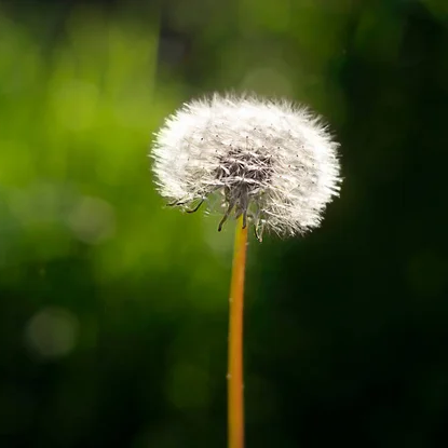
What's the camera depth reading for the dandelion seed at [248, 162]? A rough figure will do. 27cm
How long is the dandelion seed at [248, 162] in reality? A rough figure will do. 4cm
